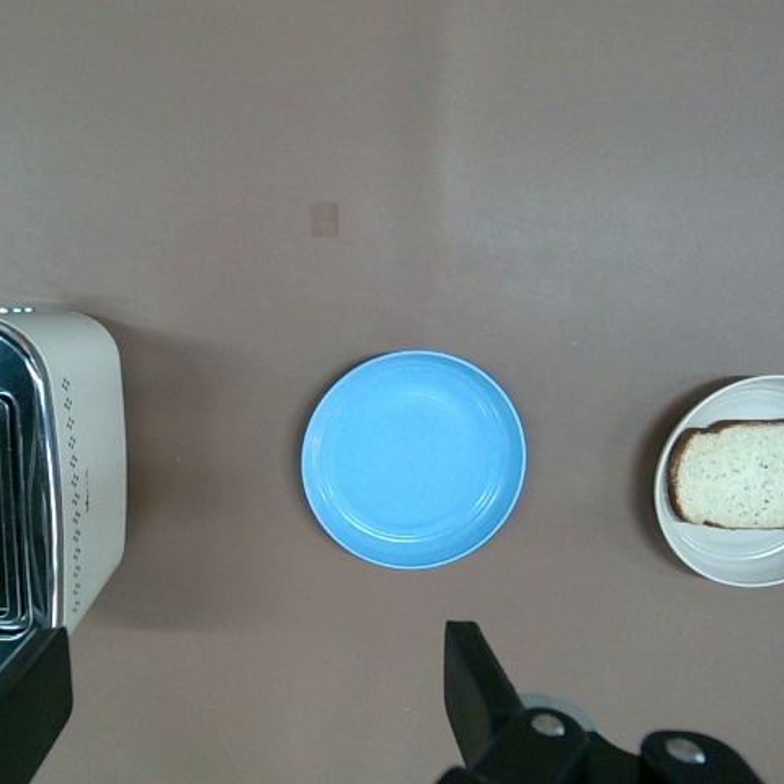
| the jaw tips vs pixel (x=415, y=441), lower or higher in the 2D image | lower |
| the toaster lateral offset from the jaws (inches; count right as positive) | -7 |
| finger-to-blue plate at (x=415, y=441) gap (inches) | 17 |
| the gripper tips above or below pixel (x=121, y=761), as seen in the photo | above |
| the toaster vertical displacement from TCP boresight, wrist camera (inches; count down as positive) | -2 |
